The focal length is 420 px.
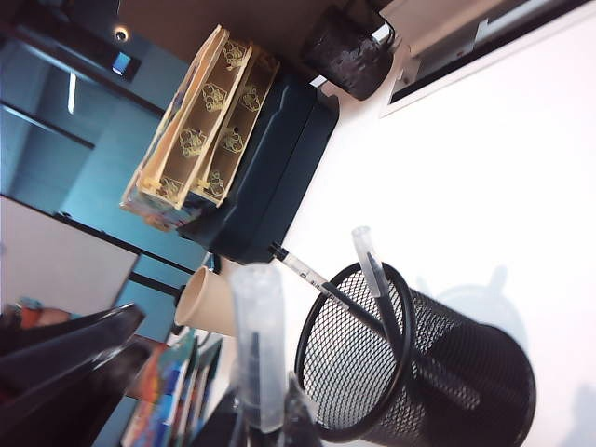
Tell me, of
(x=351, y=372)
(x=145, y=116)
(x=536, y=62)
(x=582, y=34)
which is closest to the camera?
(x=351, y=372)

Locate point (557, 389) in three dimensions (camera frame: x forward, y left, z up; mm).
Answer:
(216, -129, -85)

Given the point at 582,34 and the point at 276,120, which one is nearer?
the point at 582,34

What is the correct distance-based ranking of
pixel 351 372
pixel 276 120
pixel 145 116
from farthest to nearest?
pixel 145 116, pixel 276 120, pixel 351 372

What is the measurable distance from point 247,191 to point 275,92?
164 mm

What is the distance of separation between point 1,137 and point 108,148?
2.684ft

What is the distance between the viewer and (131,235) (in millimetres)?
2923

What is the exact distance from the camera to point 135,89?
10.547ft

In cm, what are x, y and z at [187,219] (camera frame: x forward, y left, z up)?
(71.7, 19.6, 0.5)

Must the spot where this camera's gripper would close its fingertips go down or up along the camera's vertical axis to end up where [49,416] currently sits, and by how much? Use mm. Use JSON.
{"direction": "down", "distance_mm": 40}

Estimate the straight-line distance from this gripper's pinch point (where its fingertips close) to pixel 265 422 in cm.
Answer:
0.9

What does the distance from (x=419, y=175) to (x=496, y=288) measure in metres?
0.149

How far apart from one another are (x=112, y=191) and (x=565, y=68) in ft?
9.976

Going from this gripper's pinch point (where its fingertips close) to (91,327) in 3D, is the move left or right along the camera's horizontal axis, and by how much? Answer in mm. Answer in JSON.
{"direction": "left", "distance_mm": 89}

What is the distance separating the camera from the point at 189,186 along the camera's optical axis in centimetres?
57.3

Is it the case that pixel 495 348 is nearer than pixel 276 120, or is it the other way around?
pixel 495 348

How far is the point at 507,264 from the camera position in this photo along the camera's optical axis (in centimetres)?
27.3

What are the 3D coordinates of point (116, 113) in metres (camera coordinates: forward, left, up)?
(3.093, 1.356, 0.792)

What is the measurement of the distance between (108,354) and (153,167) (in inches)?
16.29

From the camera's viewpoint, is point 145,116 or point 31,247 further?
point 145,116

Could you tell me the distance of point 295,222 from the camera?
1.926ft

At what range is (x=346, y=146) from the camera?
1.816 feet

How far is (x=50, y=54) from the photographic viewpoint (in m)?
3.273

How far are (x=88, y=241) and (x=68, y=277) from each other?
0.726 feet

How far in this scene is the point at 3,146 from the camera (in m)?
3.052

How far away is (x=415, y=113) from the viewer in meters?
0.447

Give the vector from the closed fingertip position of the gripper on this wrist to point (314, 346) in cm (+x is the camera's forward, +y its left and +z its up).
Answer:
(15.6, -1.5, -3.7)
